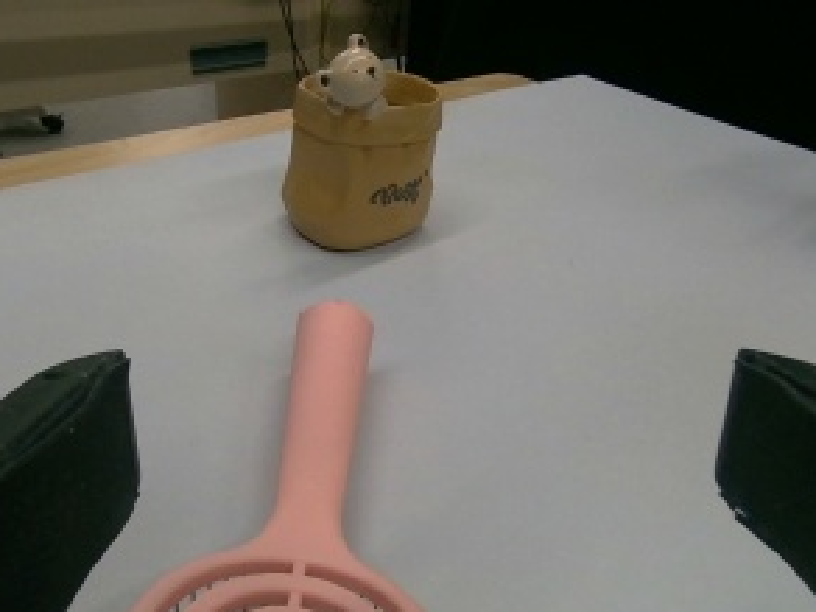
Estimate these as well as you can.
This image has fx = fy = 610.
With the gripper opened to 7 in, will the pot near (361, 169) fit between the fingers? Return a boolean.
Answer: true
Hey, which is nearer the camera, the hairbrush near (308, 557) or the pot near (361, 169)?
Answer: hairbrush
